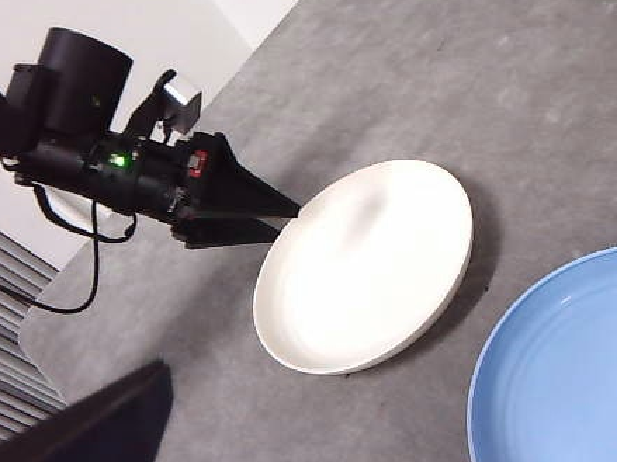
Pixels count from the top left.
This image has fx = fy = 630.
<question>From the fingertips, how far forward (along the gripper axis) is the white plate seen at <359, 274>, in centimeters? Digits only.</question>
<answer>36.1</answer>
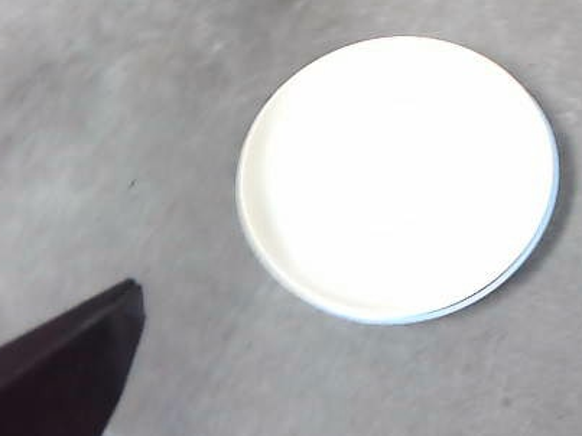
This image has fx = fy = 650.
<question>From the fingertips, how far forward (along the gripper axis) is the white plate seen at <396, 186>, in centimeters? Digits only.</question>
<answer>30.4</answer>
